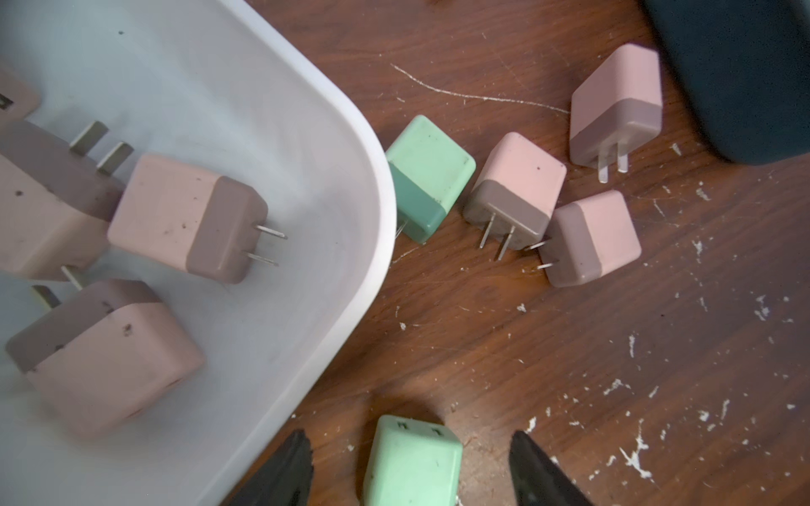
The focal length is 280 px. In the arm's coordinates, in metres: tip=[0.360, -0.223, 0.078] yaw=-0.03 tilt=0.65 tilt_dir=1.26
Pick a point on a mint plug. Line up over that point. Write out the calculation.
Mint plug: at (412, 464)
Going straight down, the gripper lands at: (383, 393)
Offset right in the picture ≈ 0.010 m
Offset up in the picture ≈ -0.023 m
Picture right, in the arm's axes = (cos(yaw), sin(yaw)) = (cos(-0.03), sin(-0.03)) = (1.000, -0.030)
Picture up, in the arm's axes = (-sin(yaw), cos(yaw)) = (0.030, 1.000)
Move = offset right × picture right + offset up × picture up = 0.010 × (1.000, -0.030) + (-0.023) × (0.030, 1.000) = (0.009, -0.023) m
Target = tip + move = (0.360, -0.223) + (0.009, -0.023) = (0.369, -0.246) m
Length of the move = √(0.009² + (-0.023)²) = 0.025 m
Lined up before the move (within 0.02 m)? 0.025 ≥ 0.02, so no
